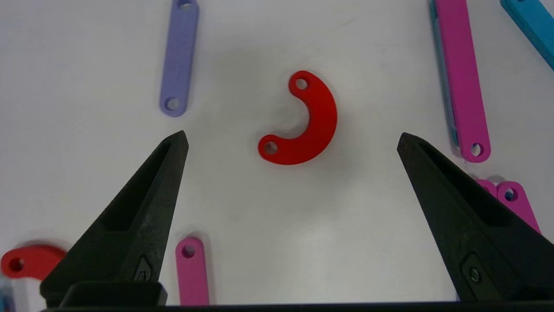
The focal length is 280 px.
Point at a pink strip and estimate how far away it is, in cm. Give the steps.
Pixel: (452, 14)
Endpoints: (448, 82), (478, 77)
Apparent size = sqrt((478 - 448)^2 + (82 - 77)^2) = 30 px
Real size: about 2.2 cm
Distance from the camera = focal length * real size / apparent size = 280 * 2.2 / 30 = 20.5 cm
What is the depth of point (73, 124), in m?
0.20
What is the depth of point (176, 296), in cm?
18.9
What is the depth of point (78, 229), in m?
0.19
